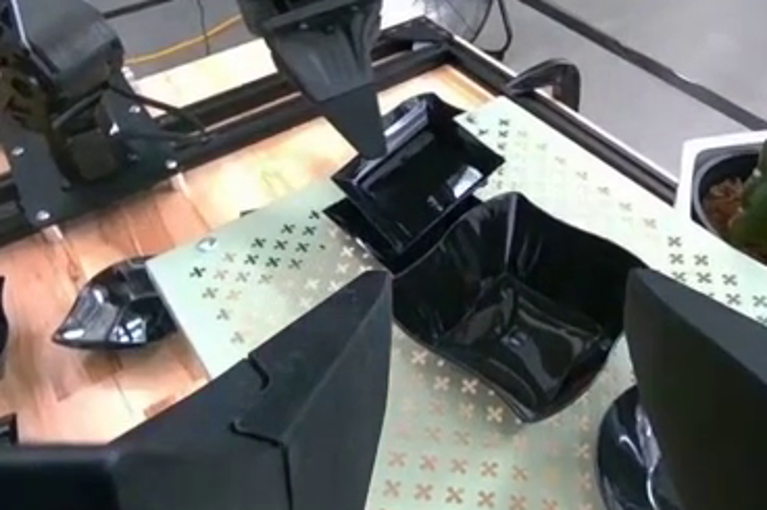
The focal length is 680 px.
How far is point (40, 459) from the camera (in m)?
0.034
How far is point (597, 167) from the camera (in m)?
0.377
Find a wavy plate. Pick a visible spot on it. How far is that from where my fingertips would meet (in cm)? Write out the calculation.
Where the fingertips would meet: at (519, 294), depth ≈ 10.9 cm
Wavy plate: at (509, 300), depth ≈ 29.1 cm
Forward = object depth - fingertip depth = 29.1 - 10.9 = 18.2 cm
Right of the fingertips ≈ 1.3 cm
Down from the fingertips ≈ 3.4 cm
Straight-line distance = sqrt(forward^2 + right^2 + down^2) = sqrt(18.2^2 + 1.3^2 + 3.4^2) = 18.6 cm
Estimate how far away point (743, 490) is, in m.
0.072
